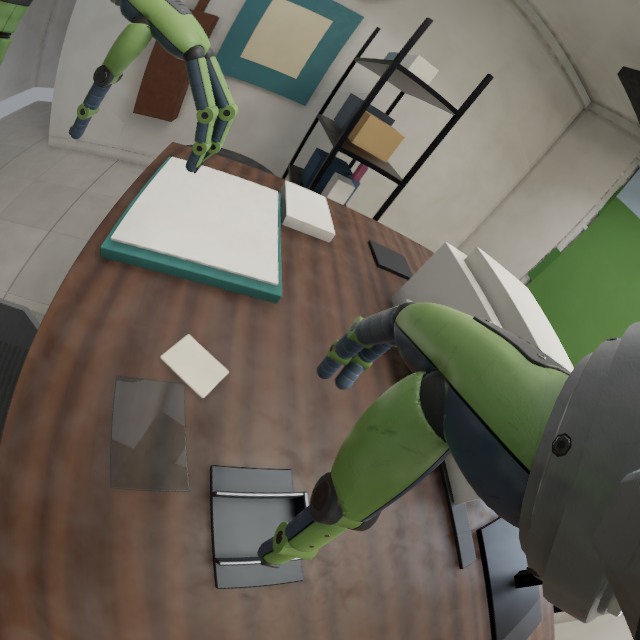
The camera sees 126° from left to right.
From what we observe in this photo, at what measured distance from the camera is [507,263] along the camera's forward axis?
2206 mm

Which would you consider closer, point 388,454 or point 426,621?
point 388,454

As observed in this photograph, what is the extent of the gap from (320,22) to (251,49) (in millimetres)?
463

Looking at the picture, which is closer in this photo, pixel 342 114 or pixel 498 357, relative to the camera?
pixel 498 357

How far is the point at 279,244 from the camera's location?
0.51m

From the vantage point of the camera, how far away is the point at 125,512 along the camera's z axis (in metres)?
0.18

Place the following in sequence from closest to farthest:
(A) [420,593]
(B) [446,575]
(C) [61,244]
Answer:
(A) [420,593] → (B) [446,575] → (C) [61,244]

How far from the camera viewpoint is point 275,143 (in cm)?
181.9

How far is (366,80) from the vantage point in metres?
1.49

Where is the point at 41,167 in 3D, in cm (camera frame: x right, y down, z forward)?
(-197.6, -108.2, 117.1)

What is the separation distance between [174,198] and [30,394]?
37.9 cm

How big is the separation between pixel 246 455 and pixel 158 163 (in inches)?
24.19

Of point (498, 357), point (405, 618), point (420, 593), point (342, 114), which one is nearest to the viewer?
point (498, 357)

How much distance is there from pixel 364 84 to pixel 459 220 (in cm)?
158.5

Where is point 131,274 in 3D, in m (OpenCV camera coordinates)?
(-0.257, -0.062, 0.336)

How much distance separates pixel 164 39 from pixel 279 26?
6.114 ft

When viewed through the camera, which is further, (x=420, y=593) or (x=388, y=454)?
(x=420, y=593)

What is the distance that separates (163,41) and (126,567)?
0.44 metres

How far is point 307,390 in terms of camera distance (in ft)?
1.24

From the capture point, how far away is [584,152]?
1475 mm

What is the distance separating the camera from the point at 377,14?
108.8 cm

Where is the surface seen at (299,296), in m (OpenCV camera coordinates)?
(-0.034, -0.039, 0.482)

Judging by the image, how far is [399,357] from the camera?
1.708 feet
